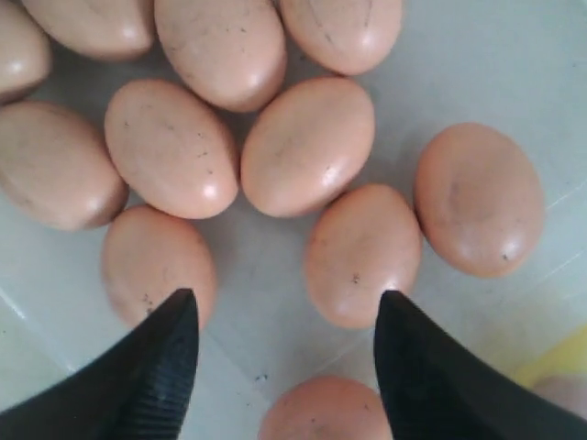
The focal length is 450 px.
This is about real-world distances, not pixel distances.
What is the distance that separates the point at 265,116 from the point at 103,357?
9.4cm

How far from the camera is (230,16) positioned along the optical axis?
143 mm

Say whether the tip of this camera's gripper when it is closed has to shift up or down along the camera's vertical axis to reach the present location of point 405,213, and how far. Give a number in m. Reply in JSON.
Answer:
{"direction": "up", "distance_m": 0.028}

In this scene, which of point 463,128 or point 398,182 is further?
point 398,182

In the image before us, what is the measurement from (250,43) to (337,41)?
0.091 feet

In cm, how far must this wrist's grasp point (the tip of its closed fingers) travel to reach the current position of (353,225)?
4.6

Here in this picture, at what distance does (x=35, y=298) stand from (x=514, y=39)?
9.38 inches

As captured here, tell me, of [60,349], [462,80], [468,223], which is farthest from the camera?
[60,349]

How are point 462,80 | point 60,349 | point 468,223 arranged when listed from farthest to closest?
1. point 60,349
2. point 462,80
3. point 468,223

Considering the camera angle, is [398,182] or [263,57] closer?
[263,57]

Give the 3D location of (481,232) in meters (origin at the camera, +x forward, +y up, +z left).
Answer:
(0.147, -0.010, -0.061)

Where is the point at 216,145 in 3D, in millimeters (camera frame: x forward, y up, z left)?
(158, 20, 26)

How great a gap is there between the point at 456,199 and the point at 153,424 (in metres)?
0.109

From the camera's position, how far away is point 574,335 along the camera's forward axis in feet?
0.584

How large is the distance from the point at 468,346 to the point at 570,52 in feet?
0.425

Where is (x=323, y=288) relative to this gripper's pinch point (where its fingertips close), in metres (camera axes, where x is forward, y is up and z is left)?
(0.039, 0.001, -0.012)

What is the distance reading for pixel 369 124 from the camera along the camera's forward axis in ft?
0.507

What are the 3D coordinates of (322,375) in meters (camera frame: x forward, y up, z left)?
(0.209, -0.080, -0.014)

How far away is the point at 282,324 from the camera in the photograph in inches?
8.14

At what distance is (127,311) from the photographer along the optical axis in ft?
0.535

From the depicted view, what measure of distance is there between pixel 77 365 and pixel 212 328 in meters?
0.069

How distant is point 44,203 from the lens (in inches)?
6.31

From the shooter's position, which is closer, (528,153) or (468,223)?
(468,223)

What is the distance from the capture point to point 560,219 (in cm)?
19.1

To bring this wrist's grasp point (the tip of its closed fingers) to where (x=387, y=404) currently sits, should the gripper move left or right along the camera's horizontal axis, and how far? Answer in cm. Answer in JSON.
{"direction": "right", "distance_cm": 2.3}

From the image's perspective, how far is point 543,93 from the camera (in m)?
0.185

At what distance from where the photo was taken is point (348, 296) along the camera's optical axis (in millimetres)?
155
